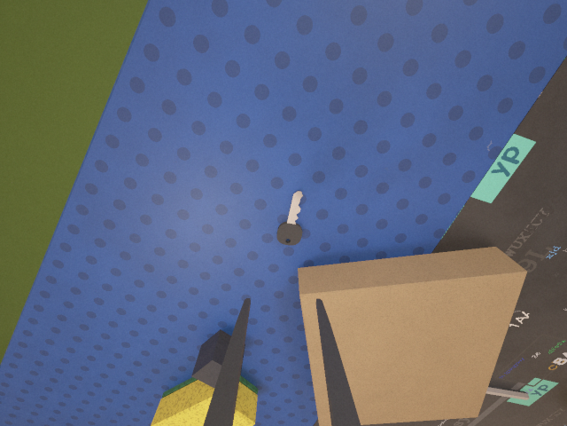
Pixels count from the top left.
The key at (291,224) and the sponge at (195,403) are 0.206m apart.
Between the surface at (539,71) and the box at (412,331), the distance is 0.193m.
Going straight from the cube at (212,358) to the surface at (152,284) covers 0.084m.
